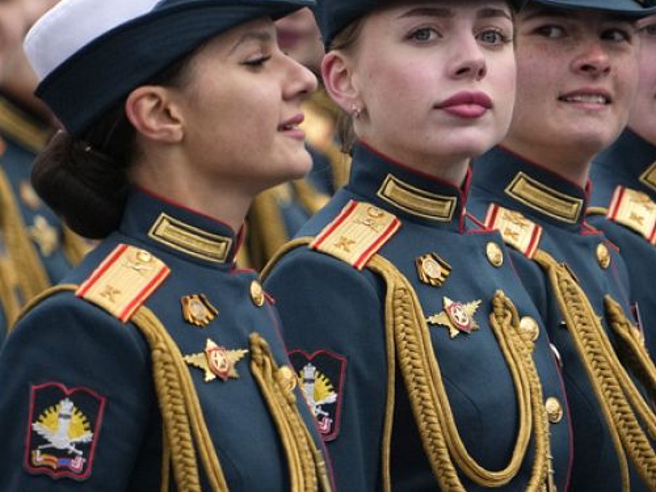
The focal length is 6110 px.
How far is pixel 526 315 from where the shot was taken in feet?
43.0

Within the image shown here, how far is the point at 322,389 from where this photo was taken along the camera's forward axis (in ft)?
41.0

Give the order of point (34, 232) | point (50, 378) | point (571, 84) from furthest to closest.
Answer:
point (34, 232)
point (571, 84)
point (50, 378)

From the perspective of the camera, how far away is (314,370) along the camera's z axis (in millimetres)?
12540

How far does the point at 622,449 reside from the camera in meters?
13.4

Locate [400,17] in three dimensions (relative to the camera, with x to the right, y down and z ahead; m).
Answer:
(0.15, -0.48, 12.92)

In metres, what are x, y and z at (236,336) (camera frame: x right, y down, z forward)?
(-0.18, 0.18, 12.07)

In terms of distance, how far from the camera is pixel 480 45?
1297cm

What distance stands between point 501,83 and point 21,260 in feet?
21.7

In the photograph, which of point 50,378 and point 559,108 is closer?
point 50,378

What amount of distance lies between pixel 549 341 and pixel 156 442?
69.2 inches

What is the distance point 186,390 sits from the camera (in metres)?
11.7

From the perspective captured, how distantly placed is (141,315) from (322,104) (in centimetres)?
1166

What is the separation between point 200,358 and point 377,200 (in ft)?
3.97

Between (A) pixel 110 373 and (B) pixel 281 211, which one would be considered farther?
(B) pixel 281 211

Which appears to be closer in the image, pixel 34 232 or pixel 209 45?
pixel 209 45

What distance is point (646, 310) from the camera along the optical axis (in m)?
14.5

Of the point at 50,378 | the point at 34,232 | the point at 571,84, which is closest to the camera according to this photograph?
the point at 50,378

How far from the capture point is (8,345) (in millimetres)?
11717

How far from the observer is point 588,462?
13.5 metres

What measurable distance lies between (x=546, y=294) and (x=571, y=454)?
0.54 meters

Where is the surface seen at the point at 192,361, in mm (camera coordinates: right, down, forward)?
(-263, 224, 11839)

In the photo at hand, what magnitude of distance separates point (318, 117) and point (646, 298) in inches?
331
